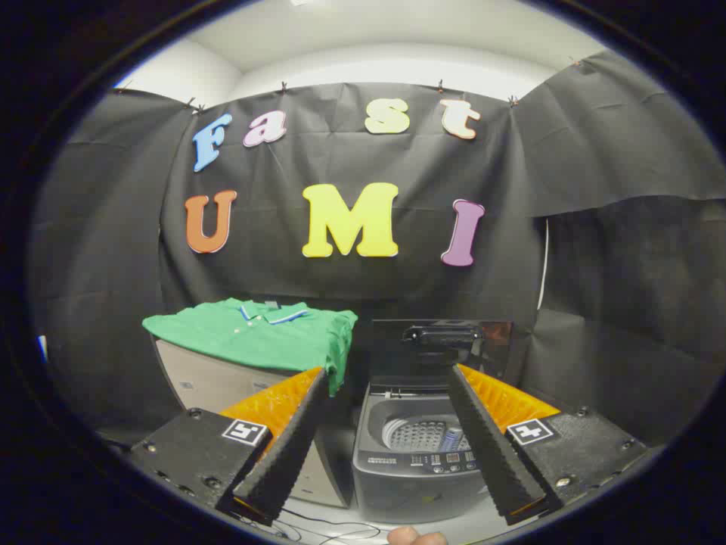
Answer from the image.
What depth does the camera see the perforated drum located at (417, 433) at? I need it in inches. ~16.7 in.
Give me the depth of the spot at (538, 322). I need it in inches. ~29.6 in.
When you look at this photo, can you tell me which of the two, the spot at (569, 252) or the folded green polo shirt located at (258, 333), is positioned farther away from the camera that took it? The spot at (569, 252).
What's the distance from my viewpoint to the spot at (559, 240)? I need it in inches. ~27.1 in.
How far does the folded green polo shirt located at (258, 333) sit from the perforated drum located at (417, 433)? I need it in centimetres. ~42.3 cm.
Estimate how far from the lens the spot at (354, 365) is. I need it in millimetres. ~1040 mm.
